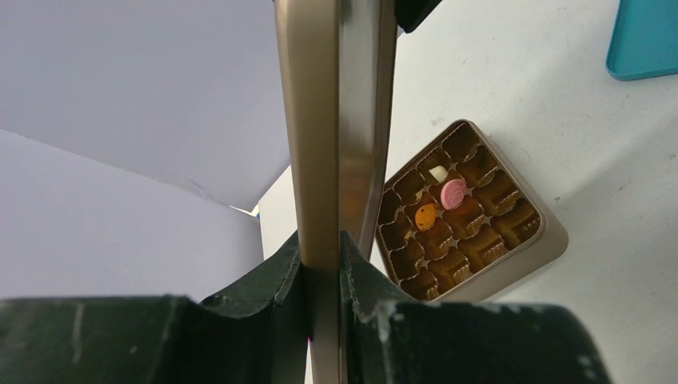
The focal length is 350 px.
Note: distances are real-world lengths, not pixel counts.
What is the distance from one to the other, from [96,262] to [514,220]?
2.144 ft

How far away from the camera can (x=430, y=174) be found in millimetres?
460

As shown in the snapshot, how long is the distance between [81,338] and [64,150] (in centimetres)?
86.5

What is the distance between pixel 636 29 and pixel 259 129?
2.122ft

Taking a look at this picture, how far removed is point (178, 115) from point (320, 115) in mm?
736

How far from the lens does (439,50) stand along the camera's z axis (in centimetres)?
58.5

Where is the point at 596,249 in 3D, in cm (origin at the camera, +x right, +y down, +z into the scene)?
(24.0, 4.9, 31.7)

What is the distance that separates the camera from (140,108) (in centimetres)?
68.1

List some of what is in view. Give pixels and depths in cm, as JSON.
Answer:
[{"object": "orange round", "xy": [426, 216], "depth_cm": 43.5}, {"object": "pink round", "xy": [453, 193], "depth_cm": 41.3}]

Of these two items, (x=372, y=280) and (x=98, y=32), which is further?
(x=98, y=32)

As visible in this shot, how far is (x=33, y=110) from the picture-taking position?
0.636 m

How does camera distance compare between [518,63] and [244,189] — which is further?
[244,189]

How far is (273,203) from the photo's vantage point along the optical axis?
854mm

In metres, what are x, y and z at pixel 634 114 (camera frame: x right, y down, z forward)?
(0.289, -0.080, 0.332)

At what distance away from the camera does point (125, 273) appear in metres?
0.615

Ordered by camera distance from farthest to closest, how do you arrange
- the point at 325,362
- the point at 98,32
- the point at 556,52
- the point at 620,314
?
the point at 98,32
the point at 556,52
the point at 620,314
the point at 325,362

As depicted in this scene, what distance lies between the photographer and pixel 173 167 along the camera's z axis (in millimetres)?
796

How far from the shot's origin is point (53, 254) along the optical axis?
1.831ft
